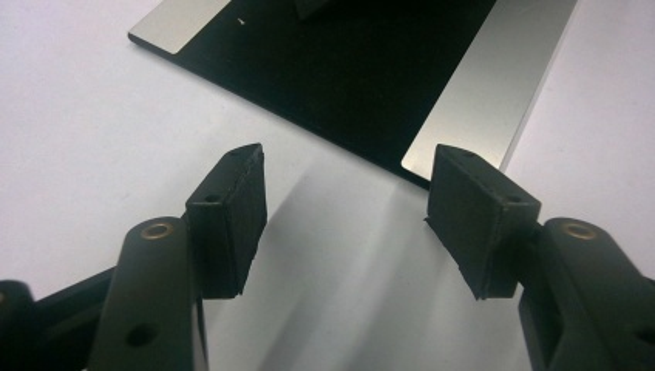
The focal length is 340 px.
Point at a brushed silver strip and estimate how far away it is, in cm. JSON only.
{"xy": [485, 85], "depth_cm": 13.1}
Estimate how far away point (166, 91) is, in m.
0.14
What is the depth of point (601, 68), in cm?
13.2
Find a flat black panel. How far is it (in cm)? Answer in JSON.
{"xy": [363, 70], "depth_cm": 13.5}
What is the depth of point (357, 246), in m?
0.11
